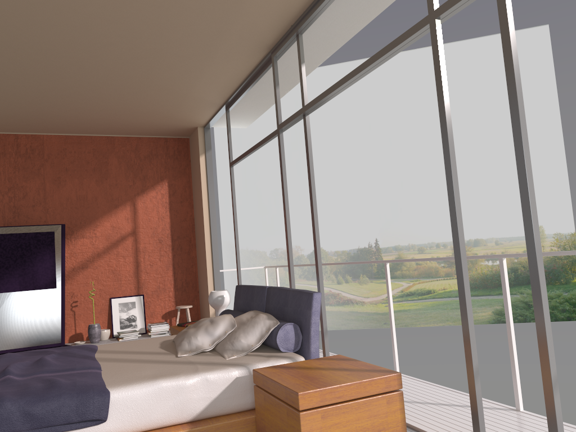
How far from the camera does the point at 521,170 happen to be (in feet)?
7.33

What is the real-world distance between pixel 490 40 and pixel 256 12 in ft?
70.1

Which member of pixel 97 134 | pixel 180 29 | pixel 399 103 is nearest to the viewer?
pixel 180 29

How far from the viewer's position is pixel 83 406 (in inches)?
98.4

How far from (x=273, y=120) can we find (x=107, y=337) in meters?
19.3

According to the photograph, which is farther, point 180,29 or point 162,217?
point 162,217

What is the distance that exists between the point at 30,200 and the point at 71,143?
3.16ft

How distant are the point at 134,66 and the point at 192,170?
2813 mm

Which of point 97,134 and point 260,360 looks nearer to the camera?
point 260,360

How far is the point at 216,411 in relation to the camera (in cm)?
280

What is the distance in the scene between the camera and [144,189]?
24.1 ft

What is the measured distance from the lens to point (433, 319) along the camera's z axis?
72.9ft

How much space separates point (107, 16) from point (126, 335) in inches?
165

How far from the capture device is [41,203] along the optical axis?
6795 mm

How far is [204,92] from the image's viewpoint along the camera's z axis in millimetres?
5778

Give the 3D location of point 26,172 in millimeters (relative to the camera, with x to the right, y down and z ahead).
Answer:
(-3544, -584, 6766)

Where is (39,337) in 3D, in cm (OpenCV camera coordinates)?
(-308, 151, 619)

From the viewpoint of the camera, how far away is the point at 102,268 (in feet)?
23.0

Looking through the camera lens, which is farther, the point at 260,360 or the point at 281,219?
the point at 281,219

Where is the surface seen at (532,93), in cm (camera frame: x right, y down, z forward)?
(1062, -533, 2162)

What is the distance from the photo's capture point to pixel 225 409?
2.82 m

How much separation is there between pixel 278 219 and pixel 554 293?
1256cm

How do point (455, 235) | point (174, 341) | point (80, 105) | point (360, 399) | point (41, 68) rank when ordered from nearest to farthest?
point (360, 399), point (455, 235), point (174, 341), point (41, 68), point (80, 105)
